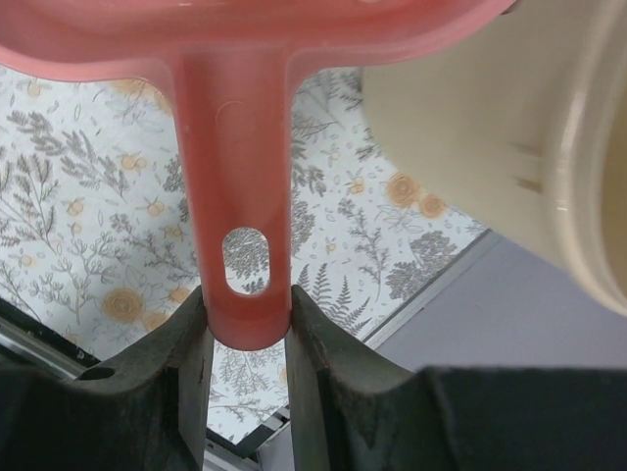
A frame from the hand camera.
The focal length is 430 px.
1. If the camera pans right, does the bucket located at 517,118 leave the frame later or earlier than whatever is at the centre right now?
later
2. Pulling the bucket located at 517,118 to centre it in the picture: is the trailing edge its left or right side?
right
